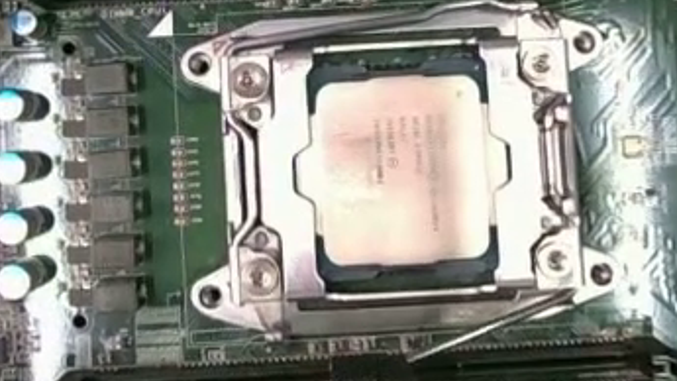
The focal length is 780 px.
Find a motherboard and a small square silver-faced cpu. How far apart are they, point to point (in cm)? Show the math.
Motherboard: at (183, 112), depth ≈ 19.0 cm
Small square silver-faced cpu: at (401, 163), depth ≈ 18.1 cm
Gap in the image plane ≈ 5.3 cm
Depth gap = 19.0 - 18.1 = 0.9 cm
Total distance = √(gap in the image plane² + depth gap²) = √(5.3² + 0.9²) = 5.4 cm
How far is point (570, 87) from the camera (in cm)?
19.0
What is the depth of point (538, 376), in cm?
18.2
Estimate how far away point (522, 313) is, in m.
0.185
